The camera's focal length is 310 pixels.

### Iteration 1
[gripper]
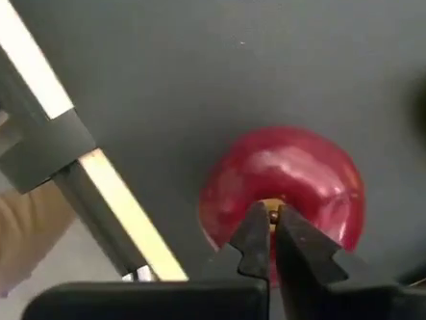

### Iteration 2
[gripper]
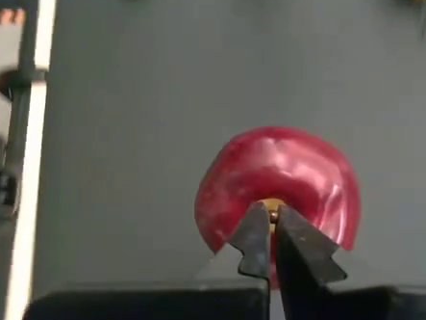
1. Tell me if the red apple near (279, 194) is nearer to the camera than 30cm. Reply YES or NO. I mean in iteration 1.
YES
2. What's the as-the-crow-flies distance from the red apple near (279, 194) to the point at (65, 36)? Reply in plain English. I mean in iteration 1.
Straight-line distance, the red apple near (279, 194) to the point at (65, 36): 14.8cm.
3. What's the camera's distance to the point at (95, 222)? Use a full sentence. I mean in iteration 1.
The range from the camera to the point at (95, 222) is 20.2cm.
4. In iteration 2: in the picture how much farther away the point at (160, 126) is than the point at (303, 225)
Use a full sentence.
Relative to the point at (303, 225), the point at (160, 126) is further back by 29.9cm.
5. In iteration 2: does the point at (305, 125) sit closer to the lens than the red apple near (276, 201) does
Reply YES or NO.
NO
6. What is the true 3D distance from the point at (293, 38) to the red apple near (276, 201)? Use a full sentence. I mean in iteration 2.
A string stretched from the point at (293, 38) to the red apple near (276, 201) would measure 39.1cm.
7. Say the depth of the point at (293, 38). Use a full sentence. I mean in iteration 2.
Relative to the camera, the point at (293, 38) sits at a depth of 43.6cm.
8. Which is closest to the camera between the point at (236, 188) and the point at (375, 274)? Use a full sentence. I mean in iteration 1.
Looking at the point at (236, 188) and the point at (375, 274), what sits nearer the lens is the point at (375, 274).
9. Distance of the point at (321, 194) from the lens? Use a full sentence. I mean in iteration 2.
The point at (321, 194) has a depth from the camera of 10.4cm.
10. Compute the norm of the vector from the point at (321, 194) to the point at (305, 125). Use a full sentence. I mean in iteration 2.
The point at (305, 125) lies at a distance from the point at (321, 194) of about 29.3cm.
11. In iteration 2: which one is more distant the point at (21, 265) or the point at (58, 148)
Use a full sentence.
Out of the point at (21, 265) and the point at (58, 148), the one further from the camera is the point at (58, 148).
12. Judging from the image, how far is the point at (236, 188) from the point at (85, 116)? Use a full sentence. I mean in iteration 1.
The segment joining the point at (236, 188) and the point at (85, 116) has a length of 11.4cm.
